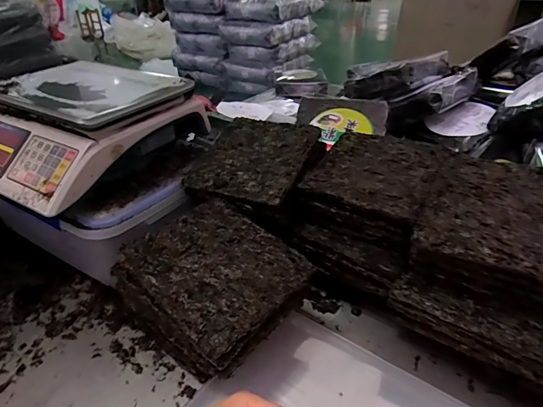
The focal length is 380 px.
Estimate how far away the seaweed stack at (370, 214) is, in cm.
61.6
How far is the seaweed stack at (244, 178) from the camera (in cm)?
64.5
